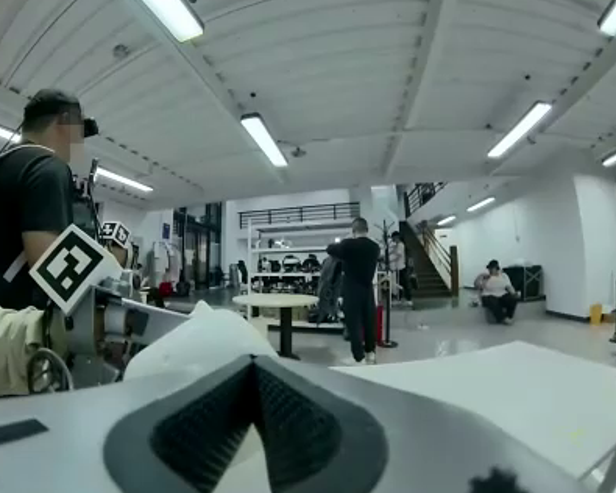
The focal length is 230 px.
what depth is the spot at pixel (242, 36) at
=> 141.7 cm.
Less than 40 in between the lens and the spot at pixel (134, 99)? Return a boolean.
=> False
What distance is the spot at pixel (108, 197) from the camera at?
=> 348.8 cm.
